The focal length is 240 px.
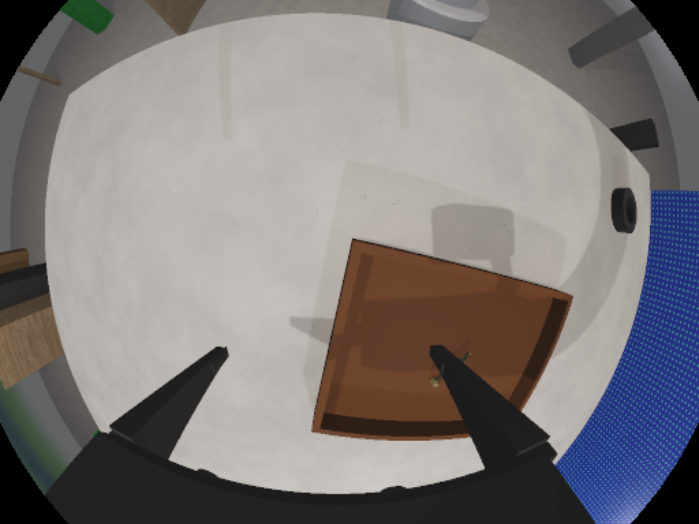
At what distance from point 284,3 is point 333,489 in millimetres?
1577

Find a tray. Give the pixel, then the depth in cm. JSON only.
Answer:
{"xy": [415, 319], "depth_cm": 15.5}

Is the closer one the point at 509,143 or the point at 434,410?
the point at 509,143

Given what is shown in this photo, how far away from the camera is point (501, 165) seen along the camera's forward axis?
14.2 cm

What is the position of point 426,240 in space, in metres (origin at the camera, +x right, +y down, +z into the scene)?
(0.050, -0.014, 0.150)

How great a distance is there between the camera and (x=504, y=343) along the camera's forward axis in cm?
16.1

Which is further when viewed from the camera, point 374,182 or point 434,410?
point 434,410

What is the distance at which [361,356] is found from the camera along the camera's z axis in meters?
0.159

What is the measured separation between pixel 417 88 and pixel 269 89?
0.340 ft

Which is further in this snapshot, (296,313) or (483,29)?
(483,29)

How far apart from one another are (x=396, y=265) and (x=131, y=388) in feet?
1.053

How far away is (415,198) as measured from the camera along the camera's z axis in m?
0.146

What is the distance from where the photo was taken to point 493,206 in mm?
147

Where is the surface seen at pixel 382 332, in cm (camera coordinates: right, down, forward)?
(2.3, 4.8, 15.6)

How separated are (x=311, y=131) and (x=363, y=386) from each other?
0.183 metres

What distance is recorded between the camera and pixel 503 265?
0.154 meters

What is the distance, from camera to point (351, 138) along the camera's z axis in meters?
0.139

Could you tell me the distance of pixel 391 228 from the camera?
14.8 centimetres
